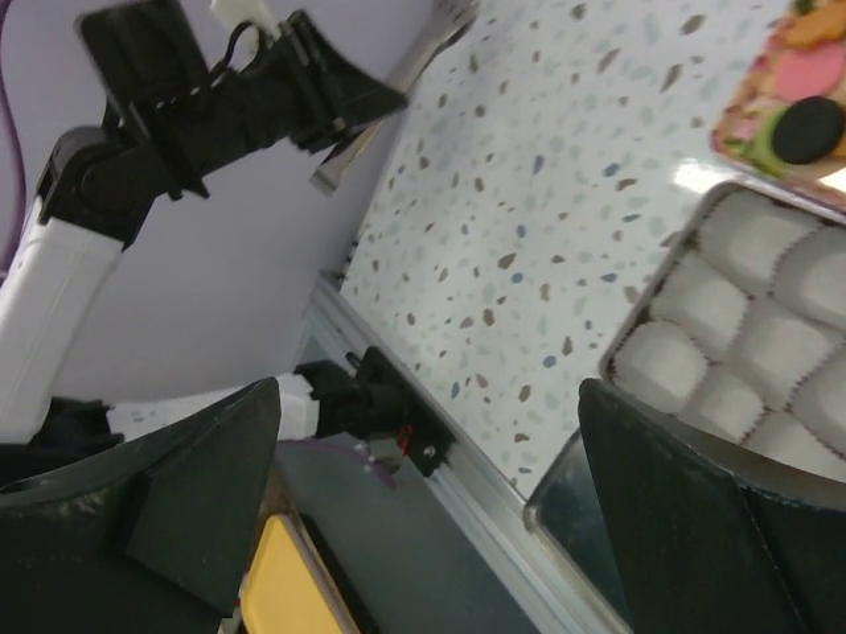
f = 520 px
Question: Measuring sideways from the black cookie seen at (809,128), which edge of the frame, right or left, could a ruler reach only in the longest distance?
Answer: left

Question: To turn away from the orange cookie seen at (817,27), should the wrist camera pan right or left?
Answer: left

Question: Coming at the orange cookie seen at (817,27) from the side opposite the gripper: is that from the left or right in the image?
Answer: right

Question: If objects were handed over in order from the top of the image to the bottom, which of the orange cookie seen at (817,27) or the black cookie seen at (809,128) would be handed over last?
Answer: the black cookie

